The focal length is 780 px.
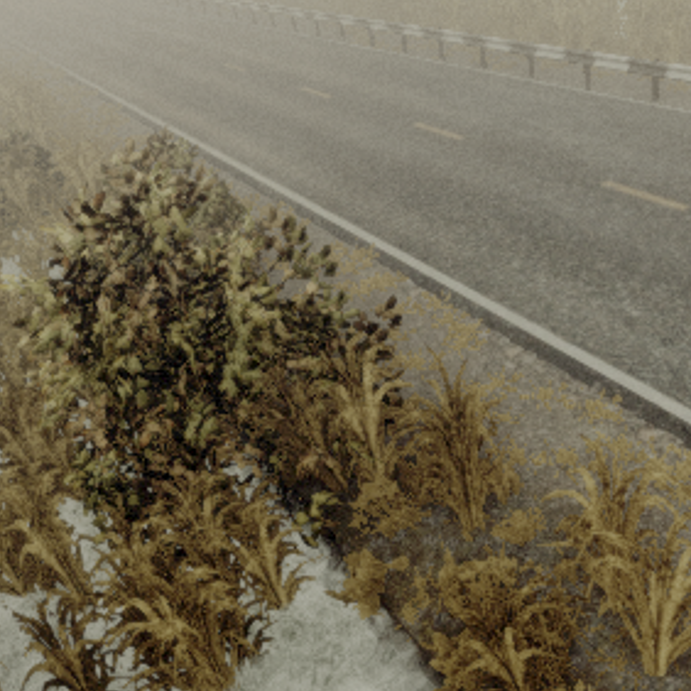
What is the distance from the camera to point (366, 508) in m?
7.80

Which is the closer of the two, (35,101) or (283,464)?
(283,464)

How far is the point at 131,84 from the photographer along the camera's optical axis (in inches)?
1094

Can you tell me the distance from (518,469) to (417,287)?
175 inches

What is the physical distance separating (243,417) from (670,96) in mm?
13529

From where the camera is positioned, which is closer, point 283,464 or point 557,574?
point 557,574

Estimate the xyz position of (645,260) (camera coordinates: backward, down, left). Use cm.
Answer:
(-1080, -115, -422)

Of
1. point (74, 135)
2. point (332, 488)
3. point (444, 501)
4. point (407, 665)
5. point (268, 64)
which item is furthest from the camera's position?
point (268, 64)

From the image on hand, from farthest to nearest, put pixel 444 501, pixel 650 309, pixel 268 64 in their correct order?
1. pixel 268 64
2. pixel 650 309
3. pixel 444 501

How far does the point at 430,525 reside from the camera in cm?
783

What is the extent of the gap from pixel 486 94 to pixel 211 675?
51.3ft

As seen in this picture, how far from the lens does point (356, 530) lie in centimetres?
813

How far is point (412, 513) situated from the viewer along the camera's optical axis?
7807 millimetres

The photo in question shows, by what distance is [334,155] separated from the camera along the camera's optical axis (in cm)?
1734

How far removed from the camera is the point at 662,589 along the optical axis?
17.4 feet

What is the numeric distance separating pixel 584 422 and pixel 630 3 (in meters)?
15.0

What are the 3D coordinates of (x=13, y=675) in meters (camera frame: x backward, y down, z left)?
(-7.86, 3.32, 3.29)

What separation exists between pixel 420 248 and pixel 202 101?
13296 millimetres

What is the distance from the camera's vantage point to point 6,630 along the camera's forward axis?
27.6 feet

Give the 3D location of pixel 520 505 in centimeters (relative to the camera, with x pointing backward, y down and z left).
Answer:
(-777, 166, -180)

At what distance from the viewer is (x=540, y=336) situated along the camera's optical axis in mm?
9985

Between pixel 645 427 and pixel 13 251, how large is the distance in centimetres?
1172

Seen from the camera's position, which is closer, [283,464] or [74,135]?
[283,464]
